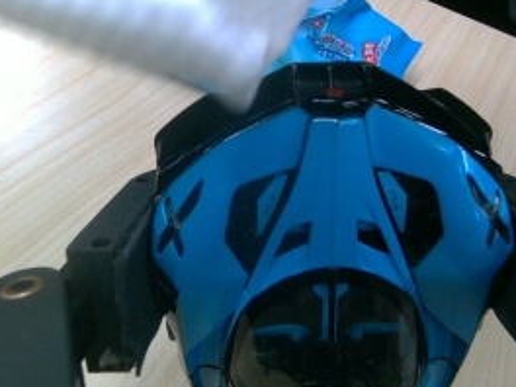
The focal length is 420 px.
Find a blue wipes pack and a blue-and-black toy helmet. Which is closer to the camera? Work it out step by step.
Blue wipes pack: pixel (344, 34), depth ≈ 29.7 cm
Blue-and-black toy helmet: pixel (333, 229), depth ≈ 6.9 cm
Depths: 6.9 < 29.7
Closer: blue-and-black toy helmet
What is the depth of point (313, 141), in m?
0.067
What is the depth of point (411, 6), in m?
0.450
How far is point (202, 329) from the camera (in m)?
0.075
